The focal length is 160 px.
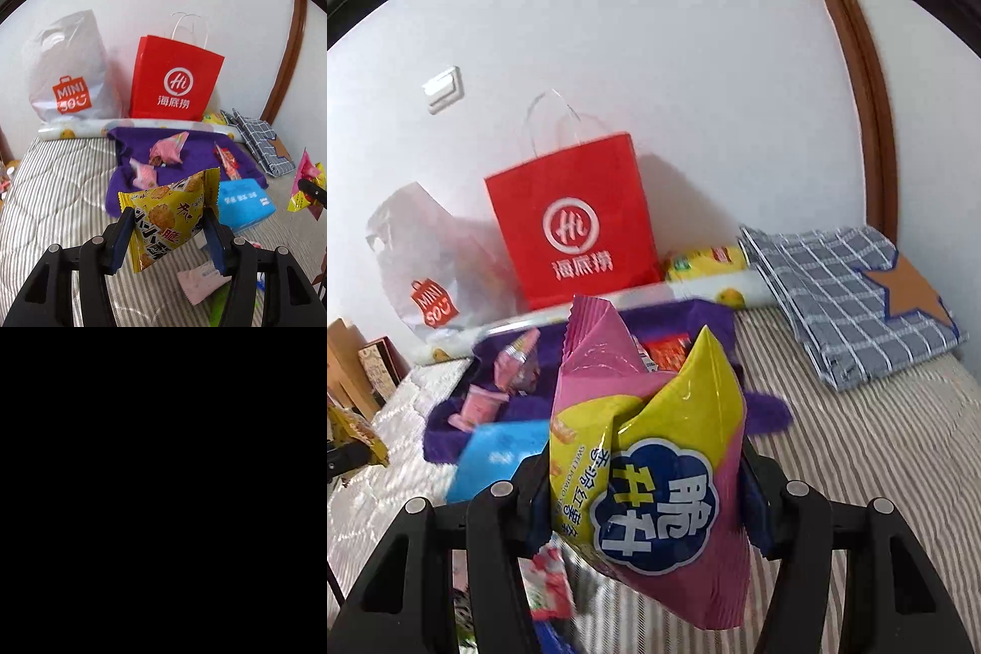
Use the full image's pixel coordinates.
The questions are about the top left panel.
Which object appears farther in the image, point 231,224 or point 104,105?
point 104,105

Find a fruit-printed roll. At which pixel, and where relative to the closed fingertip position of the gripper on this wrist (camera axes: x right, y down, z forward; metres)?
[80,128], offset (-0.206, -0.128, 0.203)

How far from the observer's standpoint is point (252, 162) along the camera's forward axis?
36.5 centimetres

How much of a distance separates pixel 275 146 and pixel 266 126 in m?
0.115

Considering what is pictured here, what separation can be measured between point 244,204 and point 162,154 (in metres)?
0.172

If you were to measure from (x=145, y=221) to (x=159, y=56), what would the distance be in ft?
1.275

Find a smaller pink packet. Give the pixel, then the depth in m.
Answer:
(144, 175), 0.265 m

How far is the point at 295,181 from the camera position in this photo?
0.179 metres

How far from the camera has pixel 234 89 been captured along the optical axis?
571 millimetres

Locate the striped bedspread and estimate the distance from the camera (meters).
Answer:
(52, 191), 0.224 meters

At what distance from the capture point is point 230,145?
433 millimetres

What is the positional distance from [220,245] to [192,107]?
0.444m

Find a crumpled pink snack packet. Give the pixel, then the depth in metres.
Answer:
[168, 151], 0.285 metres

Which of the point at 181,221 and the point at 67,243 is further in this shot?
the point at 67,243

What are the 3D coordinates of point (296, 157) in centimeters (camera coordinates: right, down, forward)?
(64.2, -4.1, 54.7)

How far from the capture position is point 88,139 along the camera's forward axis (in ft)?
1.196

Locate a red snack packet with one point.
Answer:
(227,161)

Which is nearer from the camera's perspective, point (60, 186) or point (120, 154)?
point (60, 186)

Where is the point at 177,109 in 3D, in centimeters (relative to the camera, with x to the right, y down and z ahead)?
(4.1, -16.3, 44.8)

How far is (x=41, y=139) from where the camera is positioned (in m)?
0.305

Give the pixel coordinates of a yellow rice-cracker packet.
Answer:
(169, 214)

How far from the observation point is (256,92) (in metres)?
0.599

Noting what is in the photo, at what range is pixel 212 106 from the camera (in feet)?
1.988
